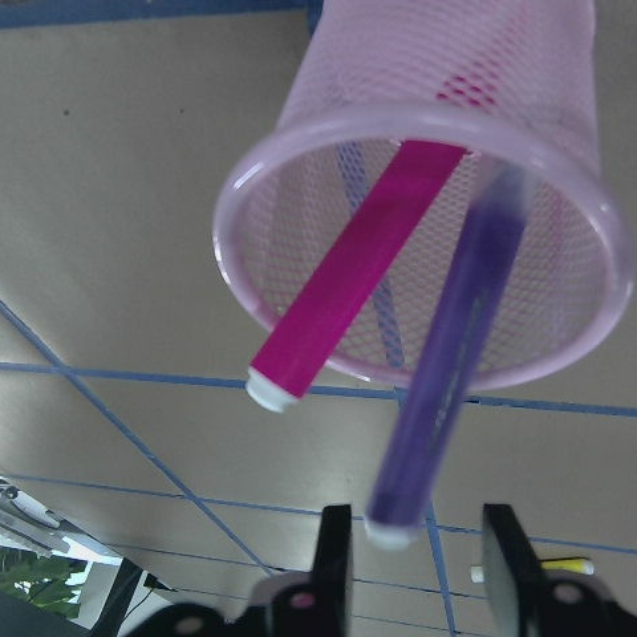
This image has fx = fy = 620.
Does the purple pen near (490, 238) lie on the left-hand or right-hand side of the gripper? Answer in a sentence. Compared with the jaws, the purple pen near (490, 238) is off to the right.
